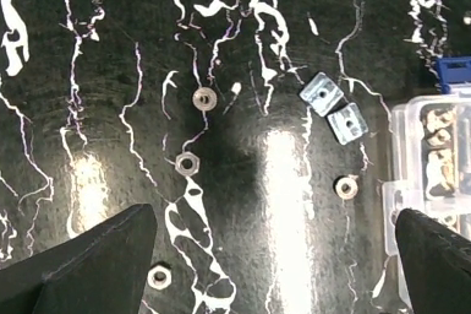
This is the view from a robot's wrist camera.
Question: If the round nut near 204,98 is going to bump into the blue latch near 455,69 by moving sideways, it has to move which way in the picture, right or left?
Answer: Right

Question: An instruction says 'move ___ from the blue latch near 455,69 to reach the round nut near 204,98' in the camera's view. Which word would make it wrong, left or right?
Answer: Right

